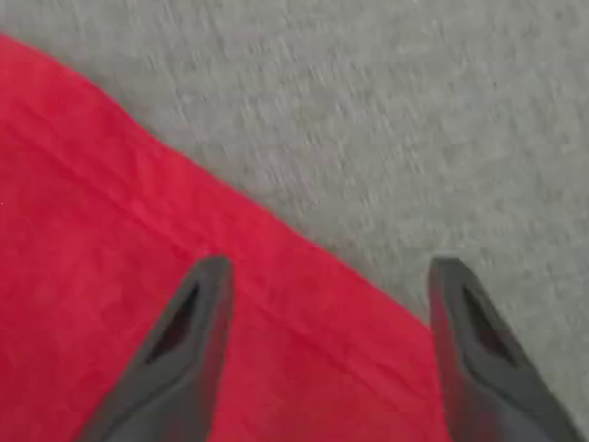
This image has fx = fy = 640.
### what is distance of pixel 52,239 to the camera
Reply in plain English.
The distance from the camera to pixel 52,239 comes out to 0.131 meters.

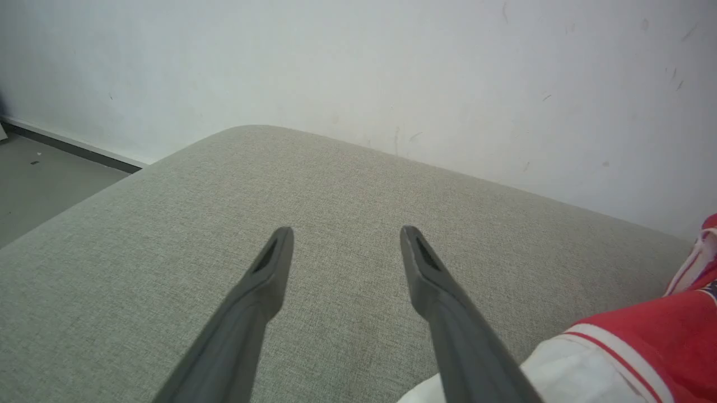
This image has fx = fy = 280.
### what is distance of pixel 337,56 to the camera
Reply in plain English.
The distance from the camera to pixel 337,56 comes out to 0.540 meters.

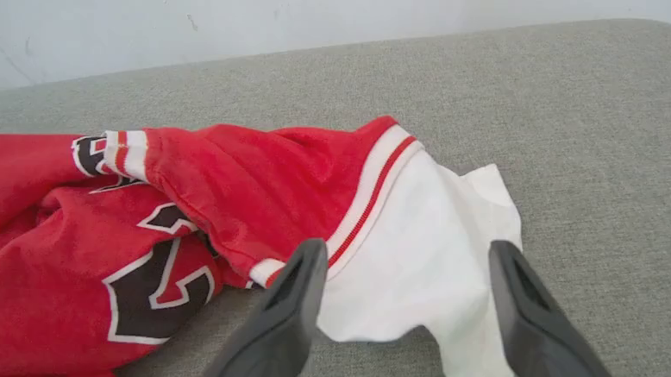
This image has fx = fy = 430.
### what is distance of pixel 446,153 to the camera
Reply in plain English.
The distance from the camera to pixel 446,153 comes out to 0.264 meters.

